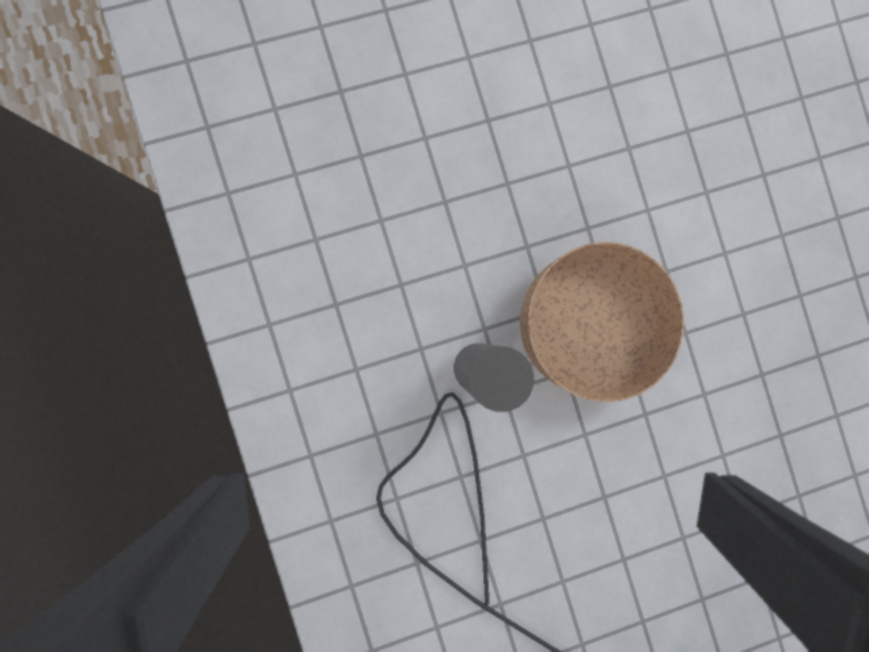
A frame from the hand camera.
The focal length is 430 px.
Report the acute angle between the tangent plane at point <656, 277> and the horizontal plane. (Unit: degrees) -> 86°
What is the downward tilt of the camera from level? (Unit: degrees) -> 86°
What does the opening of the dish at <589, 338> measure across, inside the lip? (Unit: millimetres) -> 109 millimeters
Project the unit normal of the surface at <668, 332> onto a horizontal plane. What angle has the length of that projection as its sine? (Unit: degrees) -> 86°
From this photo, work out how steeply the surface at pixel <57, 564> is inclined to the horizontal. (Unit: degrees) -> 90°
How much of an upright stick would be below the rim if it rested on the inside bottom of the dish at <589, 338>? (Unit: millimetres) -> 27 millimeters
